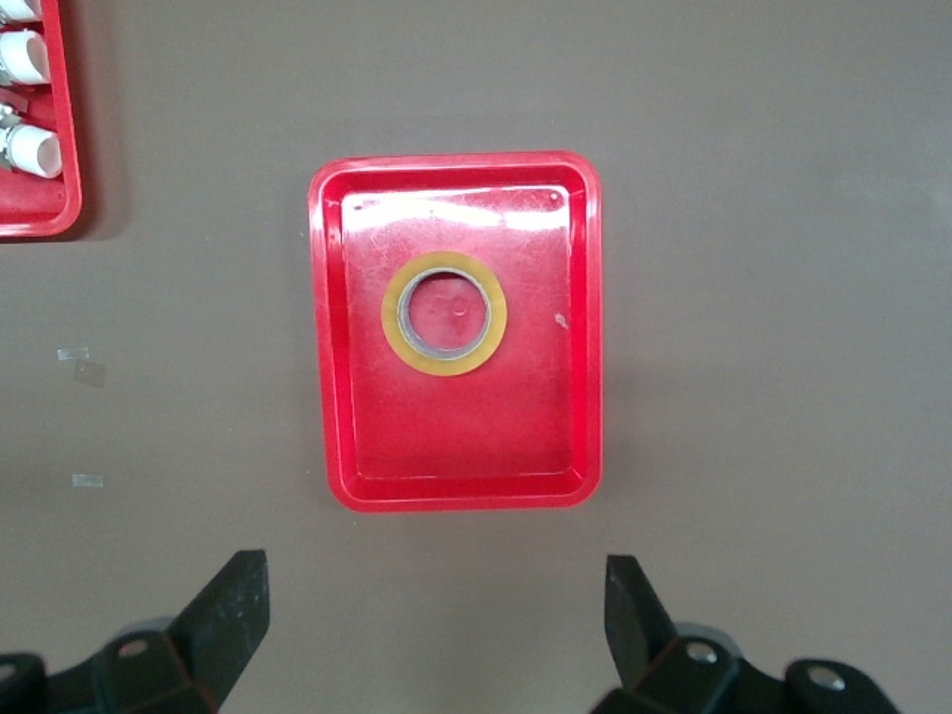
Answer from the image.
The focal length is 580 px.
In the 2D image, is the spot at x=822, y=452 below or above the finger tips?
Above

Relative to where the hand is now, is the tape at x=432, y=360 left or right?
Left

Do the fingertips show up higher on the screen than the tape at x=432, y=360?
No

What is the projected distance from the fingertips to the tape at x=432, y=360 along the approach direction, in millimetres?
360mm

